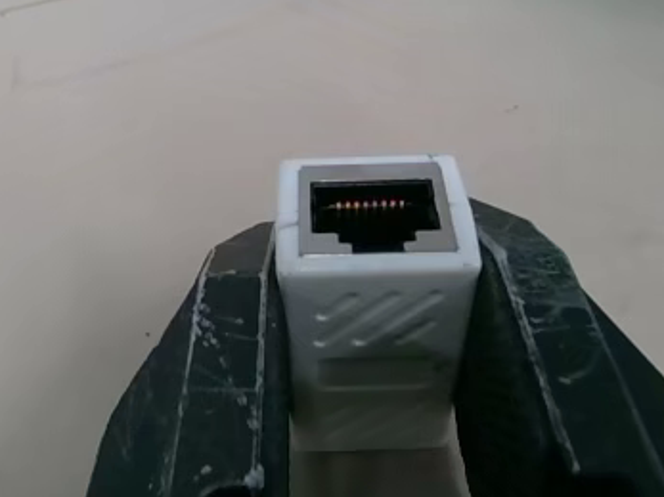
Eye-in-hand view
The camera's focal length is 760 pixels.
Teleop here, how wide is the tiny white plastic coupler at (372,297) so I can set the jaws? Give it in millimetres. Approx. 19 mm.
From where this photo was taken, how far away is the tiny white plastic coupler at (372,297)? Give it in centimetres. Approx. 7.6 cm.
